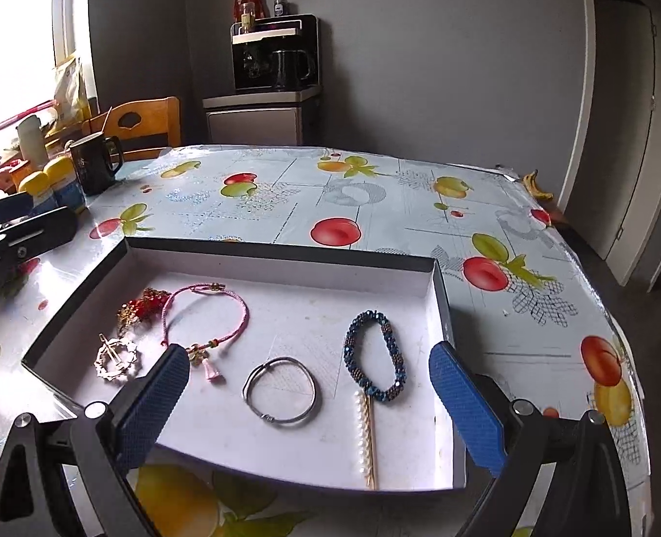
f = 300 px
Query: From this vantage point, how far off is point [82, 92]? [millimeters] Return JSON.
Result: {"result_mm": 613}
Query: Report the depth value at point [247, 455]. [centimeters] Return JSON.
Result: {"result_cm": 14.3}
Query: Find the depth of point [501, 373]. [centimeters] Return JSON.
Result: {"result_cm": 18.7}
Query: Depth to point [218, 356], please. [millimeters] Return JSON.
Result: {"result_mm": 196}
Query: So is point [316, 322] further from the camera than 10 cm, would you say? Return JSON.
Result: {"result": true}
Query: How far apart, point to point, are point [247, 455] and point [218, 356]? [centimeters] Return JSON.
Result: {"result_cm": 7.7}
